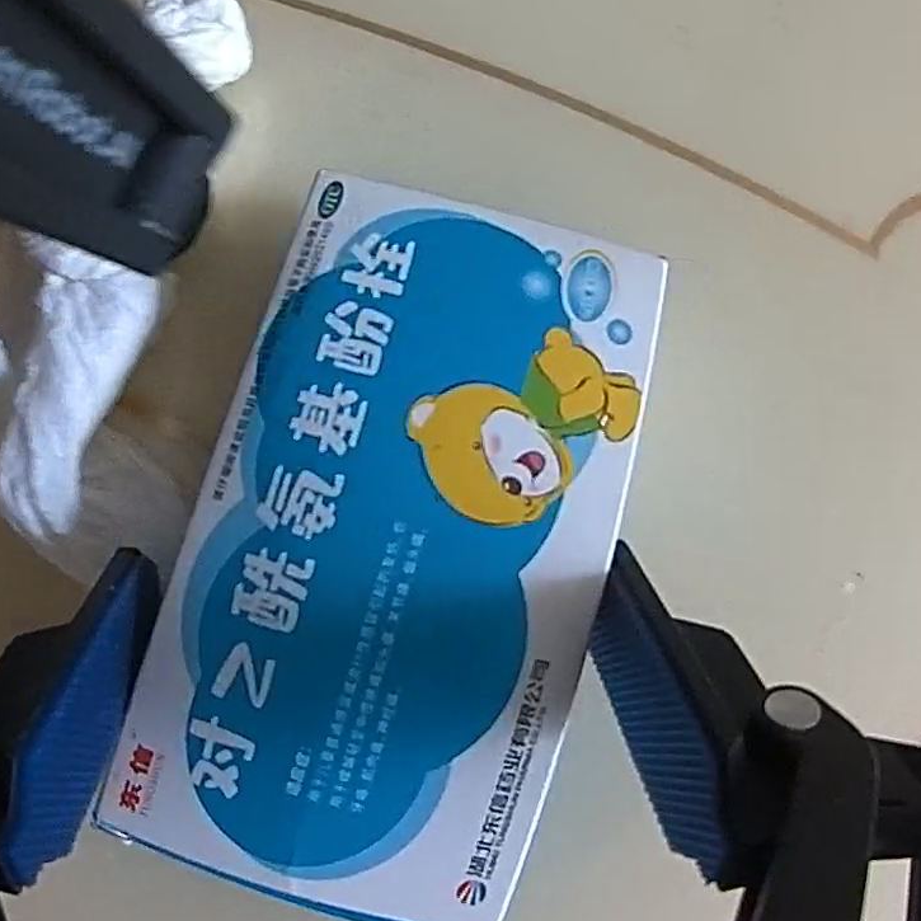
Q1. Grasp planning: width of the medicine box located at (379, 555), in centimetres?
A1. 5.8 cm

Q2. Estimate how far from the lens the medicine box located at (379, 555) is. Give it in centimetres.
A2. 10.3 cm

